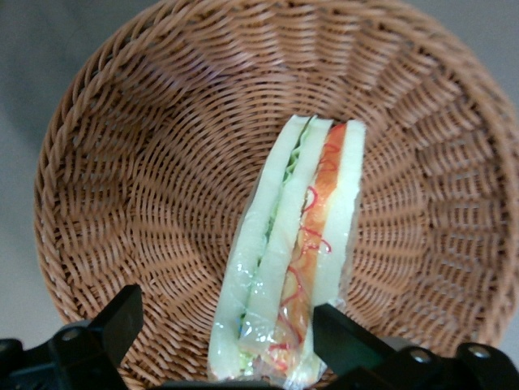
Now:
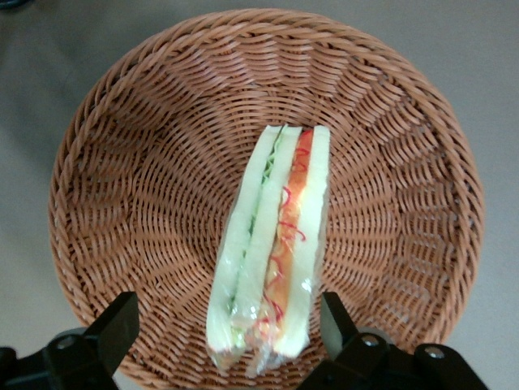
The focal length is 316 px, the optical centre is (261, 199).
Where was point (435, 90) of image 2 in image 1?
[500, 90]
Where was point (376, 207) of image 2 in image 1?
[405, 219]
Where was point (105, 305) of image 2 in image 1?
[91, 300]
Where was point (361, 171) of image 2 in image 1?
[392, 176]
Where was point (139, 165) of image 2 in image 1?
[143, 146]
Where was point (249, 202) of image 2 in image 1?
[269, 201]
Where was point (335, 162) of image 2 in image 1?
[365, 163]
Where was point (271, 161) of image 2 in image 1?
[295, 155]
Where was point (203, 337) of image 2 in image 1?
[198, 344]
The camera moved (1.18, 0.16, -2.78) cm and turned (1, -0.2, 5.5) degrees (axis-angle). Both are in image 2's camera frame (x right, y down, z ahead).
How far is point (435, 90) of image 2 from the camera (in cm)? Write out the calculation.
In image 1: (500, 90)
Lens distortion: small
With the camera's turn undone = (500, 90) rotated by (-1, 0.2, -5.5) degrees = (489, 74)
Shift in x = 489 - 435 = 54 px
Pixels from centre = 489 - 261 = 228 px
Depth = (focal length × move right - pixels from centre × move ahead) / shift = (316 × 1.18 - 228 × (-2.78)) / 54 = (372.88 - (-633.84)) / 54 = 1006.72 / 54 = 18.6 cm
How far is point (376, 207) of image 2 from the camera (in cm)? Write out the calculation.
In image 1: (405, 219)
Lens distortion: small
With the camera's turn undone = (405, 219) rotated by (-1, 0.2, -5.5) degrees = (408, 211)
Shift in x = 408 - 376 = 32 px
Pixels from centre = 408 - 261 = 147 px
Depth = (focal length × move right - pixels from centre × move ahead) / shift = (316 × 1.18 - 147 × (-2.78)) / 32 = (372.88 - (-408.66)) / 32 = 781.54 / 32 = 24.4 cm
